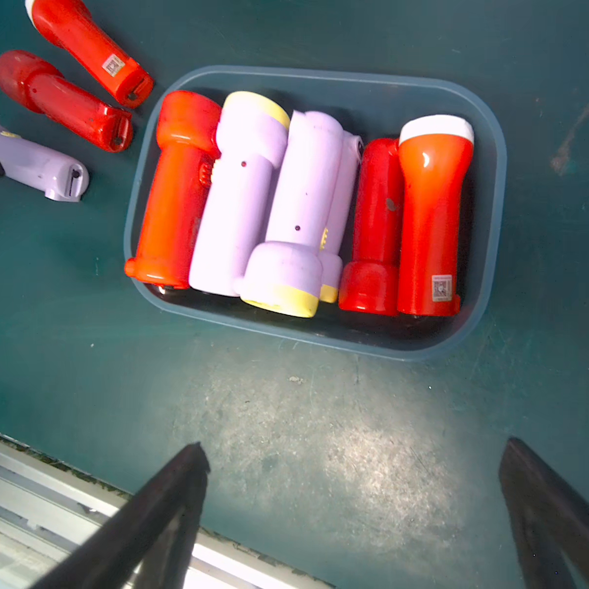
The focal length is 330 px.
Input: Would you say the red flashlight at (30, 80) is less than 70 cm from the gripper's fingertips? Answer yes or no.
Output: Yes.
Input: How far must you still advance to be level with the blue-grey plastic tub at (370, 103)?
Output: 19.4 cm.
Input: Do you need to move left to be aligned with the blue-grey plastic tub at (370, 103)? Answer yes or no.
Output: No.
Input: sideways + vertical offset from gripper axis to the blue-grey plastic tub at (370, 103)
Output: Right by 1.8 cm, then up by 8.8 cm.
